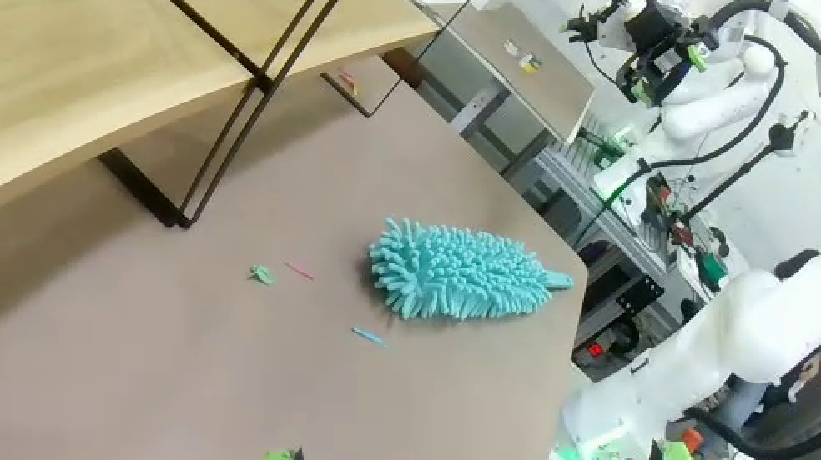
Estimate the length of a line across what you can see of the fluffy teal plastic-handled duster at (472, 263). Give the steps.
Real size ~ 10.1 cm
Edges: (472, 232), (472, 317)
Size in pixels = 317 - 232 = 85 px
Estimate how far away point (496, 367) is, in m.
0.668
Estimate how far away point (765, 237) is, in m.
3.147
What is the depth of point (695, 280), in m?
2.115
